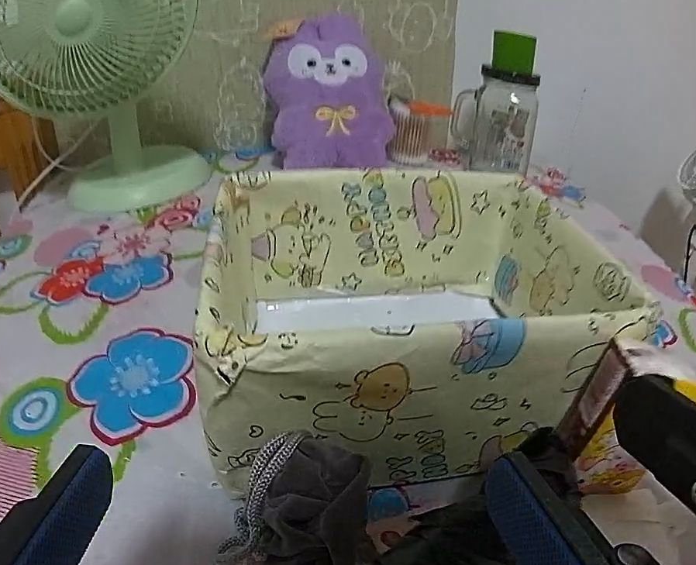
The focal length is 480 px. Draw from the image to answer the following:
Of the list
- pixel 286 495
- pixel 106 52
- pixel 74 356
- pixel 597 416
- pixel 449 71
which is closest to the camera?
pixel 286 495

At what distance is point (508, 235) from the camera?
0.30 m

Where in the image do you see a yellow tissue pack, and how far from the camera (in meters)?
[602, 418], 0.167 meters

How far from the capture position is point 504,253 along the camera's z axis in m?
0.31

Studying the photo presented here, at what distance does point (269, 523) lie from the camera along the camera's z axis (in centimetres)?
14.2

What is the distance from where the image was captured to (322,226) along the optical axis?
287 millimetres

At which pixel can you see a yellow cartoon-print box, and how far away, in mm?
[370,386], 158 mm

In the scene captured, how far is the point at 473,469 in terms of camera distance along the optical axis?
0.685 ft

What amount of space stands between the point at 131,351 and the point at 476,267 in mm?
236

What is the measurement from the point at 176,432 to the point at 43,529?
17.3 centimetres

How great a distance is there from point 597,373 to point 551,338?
0.111ft

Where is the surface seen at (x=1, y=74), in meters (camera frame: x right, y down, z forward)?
(-0.310, -0.201, 0.322)

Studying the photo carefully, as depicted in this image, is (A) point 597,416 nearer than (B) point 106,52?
Yes

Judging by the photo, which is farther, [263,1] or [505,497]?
[263,1]

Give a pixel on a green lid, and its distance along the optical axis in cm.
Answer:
(515, 53), 47.7 cm

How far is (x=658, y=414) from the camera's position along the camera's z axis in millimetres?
87

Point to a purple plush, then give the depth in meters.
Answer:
[332,92], 0.494 meters

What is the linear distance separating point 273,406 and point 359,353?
0.04 metres

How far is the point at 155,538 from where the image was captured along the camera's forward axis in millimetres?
178

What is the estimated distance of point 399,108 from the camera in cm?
56.3

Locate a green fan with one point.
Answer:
(86, 46)

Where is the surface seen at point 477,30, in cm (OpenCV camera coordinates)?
(18.5, -34.8, 58.0)

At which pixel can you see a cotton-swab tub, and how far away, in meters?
[411, 132], 0.565 meters
